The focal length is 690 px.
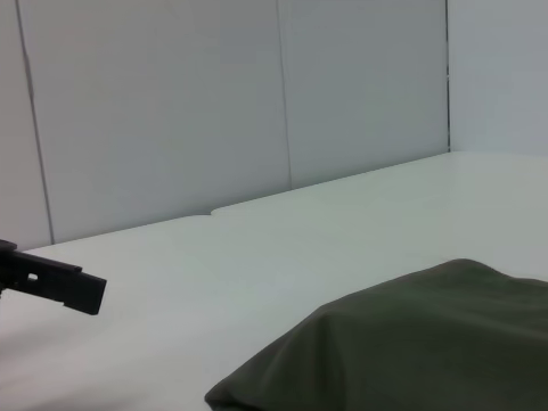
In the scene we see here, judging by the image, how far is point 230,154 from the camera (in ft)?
3.320

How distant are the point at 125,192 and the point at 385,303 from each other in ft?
1.989

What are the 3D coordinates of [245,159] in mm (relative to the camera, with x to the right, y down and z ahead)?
(-43, -68, 1030)

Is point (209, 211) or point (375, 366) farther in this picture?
point (209, 211)

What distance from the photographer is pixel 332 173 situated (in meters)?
1.143

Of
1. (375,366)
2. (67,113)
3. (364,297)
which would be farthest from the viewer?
(67,113)

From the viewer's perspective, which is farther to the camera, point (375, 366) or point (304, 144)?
point (304, 144)

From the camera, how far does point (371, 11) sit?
114.9 centimetres

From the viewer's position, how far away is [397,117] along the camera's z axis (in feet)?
4.006

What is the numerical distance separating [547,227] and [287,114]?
47.3cm

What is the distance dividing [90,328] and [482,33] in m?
0.925

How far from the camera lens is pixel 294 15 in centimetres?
105.4

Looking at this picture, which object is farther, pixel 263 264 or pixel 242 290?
pixel 263 264

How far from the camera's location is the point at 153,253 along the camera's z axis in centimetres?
76.9

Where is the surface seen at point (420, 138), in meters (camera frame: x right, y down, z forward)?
(0.272, -0.124, 1.265)

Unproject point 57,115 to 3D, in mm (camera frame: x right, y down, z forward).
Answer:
(-260, -109, 845)

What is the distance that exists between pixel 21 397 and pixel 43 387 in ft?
0.052

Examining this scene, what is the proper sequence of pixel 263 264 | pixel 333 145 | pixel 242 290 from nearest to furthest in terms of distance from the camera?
pixel 242 290 < pixel 263 264 < pixel 333 145

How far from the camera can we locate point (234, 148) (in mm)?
1013

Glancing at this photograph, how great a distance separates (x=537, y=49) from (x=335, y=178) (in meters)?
0.397

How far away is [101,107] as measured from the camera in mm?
879

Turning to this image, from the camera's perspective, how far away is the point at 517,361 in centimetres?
30.8

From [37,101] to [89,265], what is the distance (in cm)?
22.3
